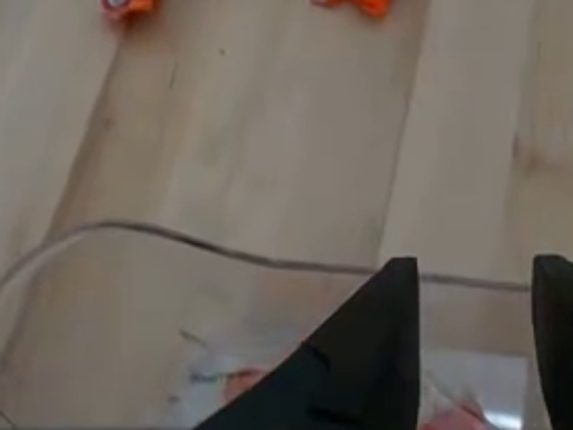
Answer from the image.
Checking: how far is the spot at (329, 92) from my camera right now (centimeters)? 29.3 centimeters.
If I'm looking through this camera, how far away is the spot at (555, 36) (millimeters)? 278 millimeters.
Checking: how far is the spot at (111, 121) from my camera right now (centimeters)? 31.1 centimeters.
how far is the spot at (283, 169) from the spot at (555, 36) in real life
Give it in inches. 5.2 inches.
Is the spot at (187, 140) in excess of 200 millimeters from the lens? Yes.
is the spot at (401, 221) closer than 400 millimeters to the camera Yes.
